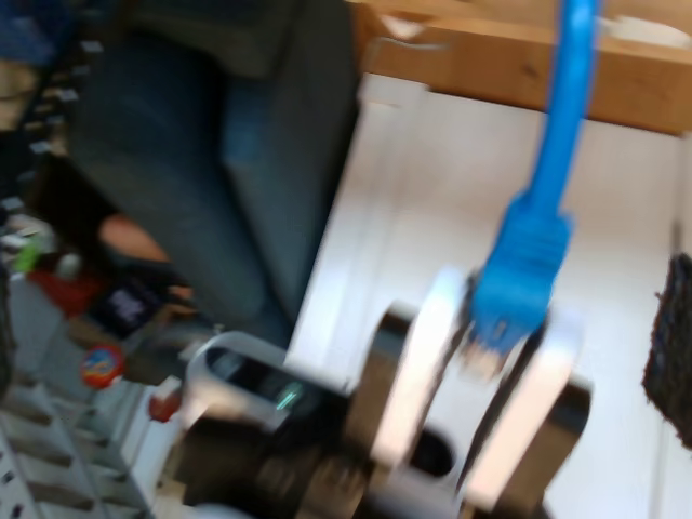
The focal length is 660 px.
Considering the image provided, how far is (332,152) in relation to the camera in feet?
5.93

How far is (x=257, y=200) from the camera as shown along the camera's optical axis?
1.26m

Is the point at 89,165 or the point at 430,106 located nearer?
the point at 89,165

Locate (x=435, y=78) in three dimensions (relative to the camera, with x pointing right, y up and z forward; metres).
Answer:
(0.255, 0.561, 2.074)

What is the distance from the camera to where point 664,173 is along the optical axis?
1.93 metres

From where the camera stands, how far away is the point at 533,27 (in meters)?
0.62

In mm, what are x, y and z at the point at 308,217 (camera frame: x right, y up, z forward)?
(-115, 100, 1674)

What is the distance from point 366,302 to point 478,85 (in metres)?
0.77

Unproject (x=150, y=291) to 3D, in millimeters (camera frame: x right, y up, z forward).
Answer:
(-776, -131, 2525)

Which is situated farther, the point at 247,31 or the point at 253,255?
the point at 253,255

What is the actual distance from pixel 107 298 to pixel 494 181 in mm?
1517

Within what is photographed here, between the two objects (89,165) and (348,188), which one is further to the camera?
(348,188)

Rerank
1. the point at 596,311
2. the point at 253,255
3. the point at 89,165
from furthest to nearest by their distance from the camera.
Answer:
the point at 596,311, the point at 253,255, the point at 89,165

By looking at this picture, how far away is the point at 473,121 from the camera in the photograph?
2046mm

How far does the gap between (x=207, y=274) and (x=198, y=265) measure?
4.4 centimetres

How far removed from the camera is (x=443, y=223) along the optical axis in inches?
76.16

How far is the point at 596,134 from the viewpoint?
1993 millimetres

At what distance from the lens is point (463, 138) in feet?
6.66

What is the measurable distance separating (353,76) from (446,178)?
1.341 ft

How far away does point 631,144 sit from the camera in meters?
1.97

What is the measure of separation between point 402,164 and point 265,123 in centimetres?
88.2

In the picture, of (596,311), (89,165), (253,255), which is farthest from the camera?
(596,311)

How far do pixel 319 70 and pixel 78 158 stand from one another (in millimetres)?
669
